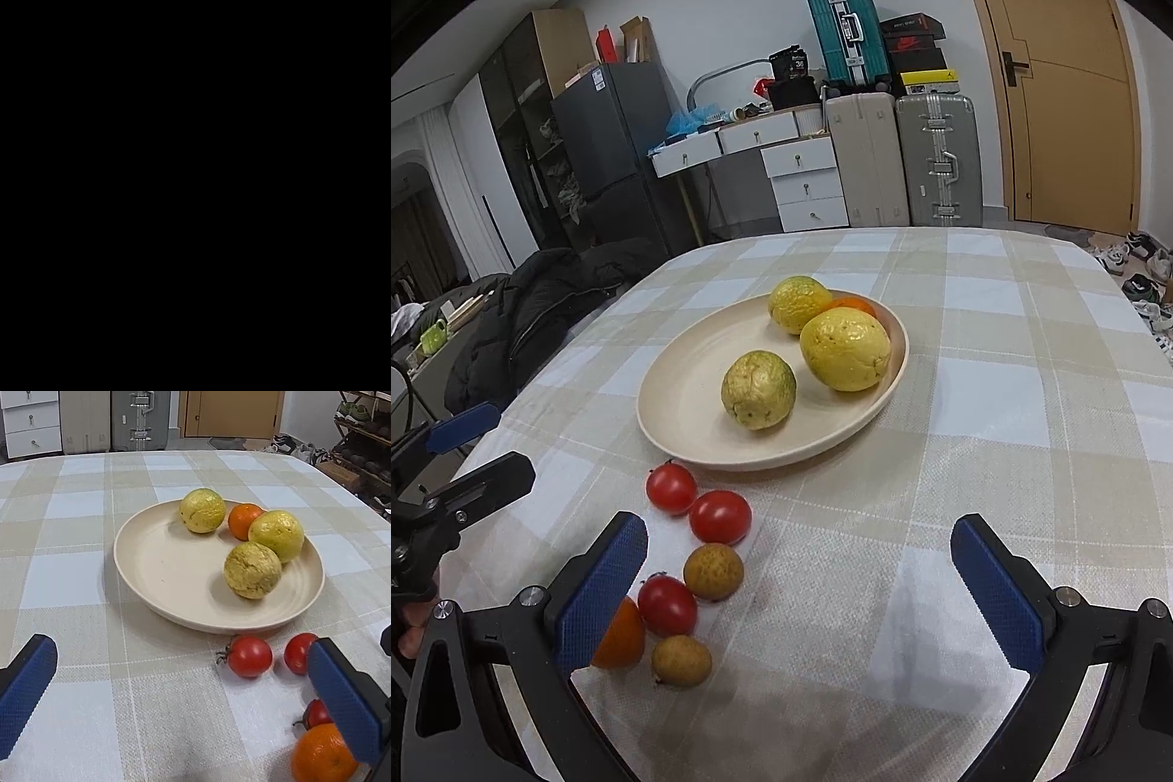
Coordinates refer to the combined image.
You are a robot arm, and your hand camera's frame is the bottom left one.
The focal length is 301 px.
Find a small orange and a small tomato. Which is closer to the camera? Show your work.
Small orange: pixel (244, 520), depth ~ 35.0 cm
Small tomato: pixel (316, 714), depth ~ 16.8 cm
Comparison: 16.8 < 35.0
Closer: small tomato
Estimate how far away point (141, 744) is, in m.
0.166
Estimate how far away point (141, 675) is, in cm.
21.3
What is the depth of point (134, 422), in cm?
223.6
